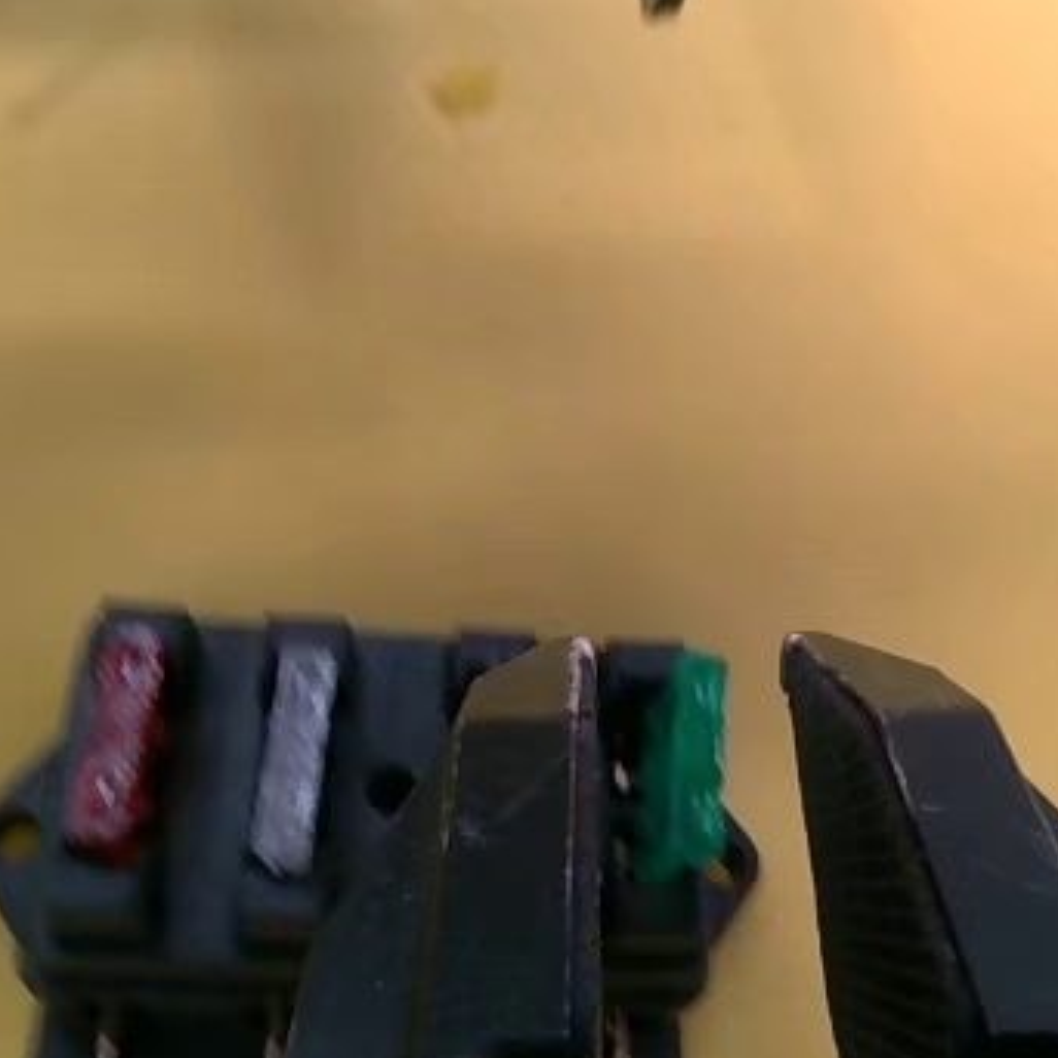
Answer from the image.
<question>What is the longest dimension of the green fuse at column 685, row 833? A rough figure will do.</question>
<answer>roughly 20 mm</answer>
<question>Find the depth of the red fuse at column 106, row 818. A rough figure will do.</question>
<answer>roughly 103 mm</answer>
<question>How long would a straight line from the red fuse at column 106, row 818 to the green fuse at column 685, row 833 be? A rough figure will do.</question>
<answer>roughly 50 mm</answer>
